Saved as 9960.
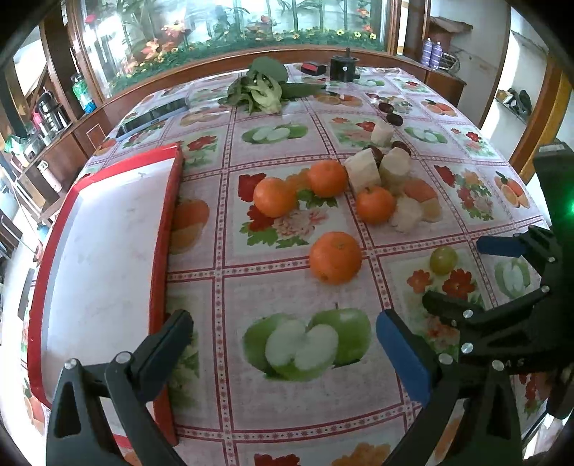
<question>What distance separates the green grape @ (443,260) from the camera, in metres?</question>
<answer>0.141 m</answer>
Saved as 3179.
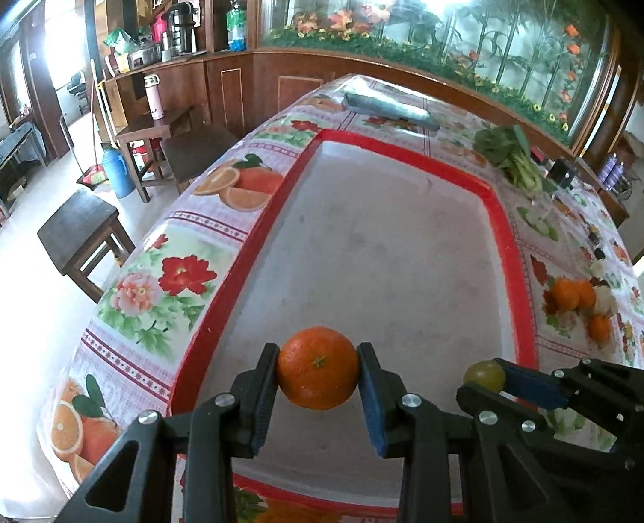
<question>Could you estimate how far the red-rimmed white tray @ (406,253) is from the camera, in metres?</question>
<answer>0.199 m</answer>
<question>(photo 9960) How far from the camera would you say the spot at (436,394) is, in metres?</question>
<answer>0.046 m</answer>
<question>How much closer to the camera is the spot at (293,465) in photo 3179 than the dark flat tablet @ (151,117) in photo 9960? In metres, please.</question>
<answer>0.237 m</answer>
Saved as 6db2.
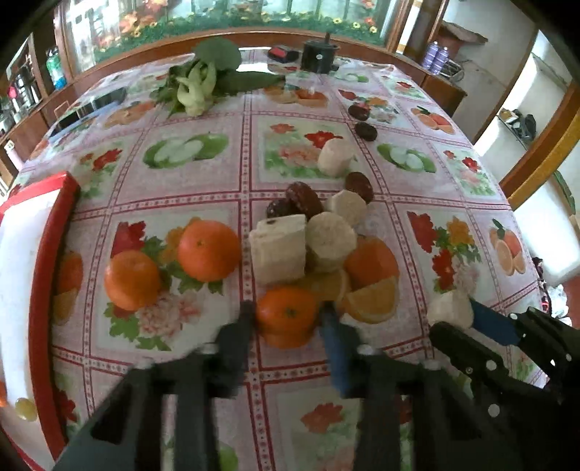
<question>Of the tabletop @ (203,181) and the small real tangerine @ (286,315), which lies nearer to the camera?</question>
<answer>the small real tangerine</answer>
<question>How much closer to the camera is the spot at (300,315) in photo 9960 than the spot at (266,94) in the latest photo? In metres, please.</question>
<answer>0.088 m</answer>
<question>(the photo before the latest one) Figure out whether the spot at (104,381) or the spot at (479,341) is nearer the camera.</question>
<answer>the spot at (104,381)</answer>
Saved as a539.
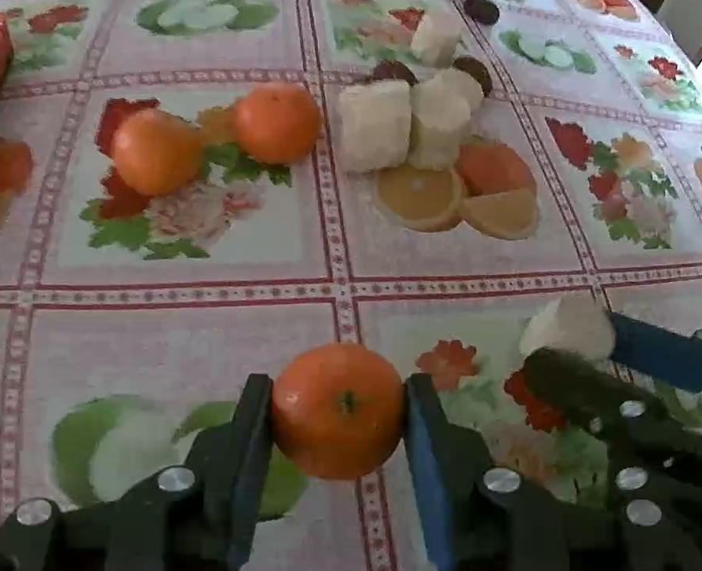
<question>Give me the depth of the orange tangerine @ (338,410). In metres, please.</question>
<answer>0.102 m</answer>
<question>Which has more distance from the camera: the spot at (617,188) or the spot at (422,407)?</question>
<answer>the spot at (617,188)</answer>
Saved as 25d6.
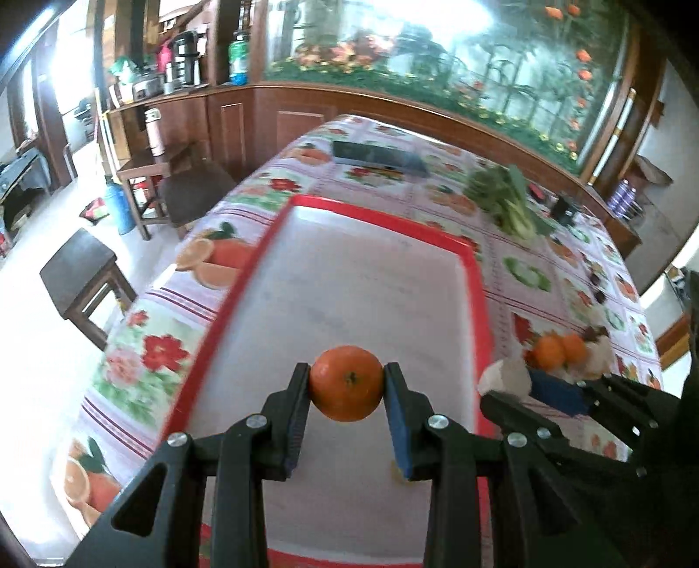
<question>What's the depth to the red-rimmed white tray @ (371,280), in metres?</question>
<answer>0.246 m</answer>
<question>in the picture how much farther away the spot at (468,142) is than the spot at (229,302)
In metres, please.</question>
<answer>0.806 m</answer>
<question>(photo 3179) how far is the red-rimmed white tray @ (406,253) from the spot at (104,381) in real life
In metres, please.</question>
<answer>0.234 m</answer>
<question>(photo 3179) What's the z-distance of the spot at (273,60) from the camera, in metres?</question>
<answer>0.991 m</answer>
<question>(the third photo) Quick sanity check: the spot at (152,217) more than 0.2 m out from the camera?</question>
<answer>no</answer>
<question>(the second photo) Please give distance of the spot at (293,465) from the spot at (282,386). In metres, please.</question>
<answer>0.054 m</answer>
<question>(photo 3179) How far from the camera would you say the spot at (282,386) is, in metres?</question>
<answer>0.098 m</answer>
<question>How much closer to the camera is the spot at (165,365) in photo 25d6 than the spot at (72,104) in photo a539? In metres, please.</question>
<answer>0.032 m</answer>
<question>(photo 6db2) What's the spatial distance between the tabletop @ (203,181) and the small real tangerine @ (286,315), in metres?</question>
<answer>0.123 m</answer>
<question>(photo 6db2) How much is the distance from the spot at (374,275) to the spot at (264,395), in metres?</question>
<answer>0.105 m</answer>
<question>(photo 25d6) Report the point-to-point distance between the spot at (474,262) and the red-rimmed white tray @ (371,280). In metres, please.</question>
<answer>0.108 m</answer>
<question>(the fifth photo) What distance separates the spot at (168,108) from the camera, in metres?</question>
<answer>0.852 m</answer>
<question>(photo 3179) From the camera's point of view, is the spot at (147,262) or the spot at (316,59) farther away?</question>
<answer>the spot at (316,59)</answer>
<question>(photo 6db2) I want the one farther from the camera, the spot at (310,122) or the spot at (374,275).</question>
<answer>the spot at (310,122)</answer>
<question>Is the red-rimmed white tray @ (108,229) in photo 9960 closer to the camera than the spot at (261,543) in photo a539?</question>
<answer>no</answer>
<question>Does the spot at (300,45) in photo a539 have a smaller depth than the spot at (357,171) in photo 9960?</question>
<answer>no</answer>
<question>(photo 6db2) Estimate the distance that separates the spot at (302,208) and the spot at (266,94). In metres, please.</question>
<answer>0.203 m</answer>
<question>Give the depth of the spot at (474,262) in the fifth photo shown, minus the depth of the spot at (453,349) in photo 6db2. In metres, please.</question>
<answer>0.159 m</answer>
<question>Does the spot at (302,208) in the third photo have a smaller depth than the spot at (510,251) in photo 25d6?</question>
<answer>yes</answer>
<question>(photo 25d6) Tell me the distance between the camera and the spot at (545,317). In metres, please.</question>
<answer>0.260 m</answer>
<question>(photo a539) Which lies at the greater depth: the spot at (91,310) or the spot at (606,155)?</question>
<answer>the spot at (606,155)</answer>
